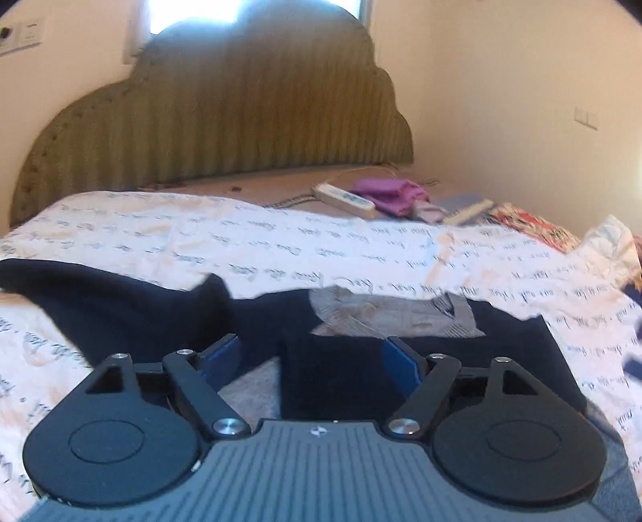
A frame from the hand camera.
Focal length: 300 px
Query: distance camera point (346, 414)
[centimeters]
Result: 19.1 centimeters.
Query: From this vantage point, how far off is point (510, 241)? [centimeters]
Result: 57.3 centimeters.
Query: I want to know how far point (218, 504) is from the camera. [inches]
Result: 1.5 inches.
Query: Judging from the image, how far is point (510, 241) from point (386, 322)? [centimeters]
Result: 46.6 centimeters.
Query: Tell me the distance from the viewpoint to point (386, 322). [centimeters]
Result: 31.1 centimeters.
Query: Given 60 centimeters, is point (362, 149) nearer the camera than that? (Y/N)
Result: N.
